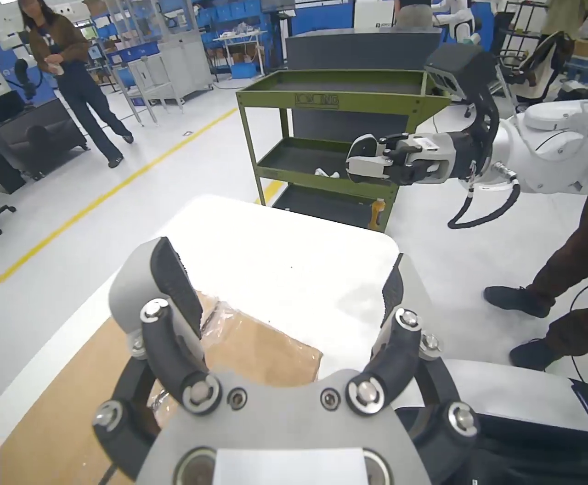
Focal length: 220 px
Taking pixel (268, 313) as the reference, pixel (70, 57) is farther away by 1.301 meters.
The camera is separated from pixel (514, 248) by 1.111 meters.
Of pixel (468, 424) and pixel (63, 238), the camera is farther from pixel (63, 238).
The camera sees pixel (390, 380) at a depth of 0.066 meters.
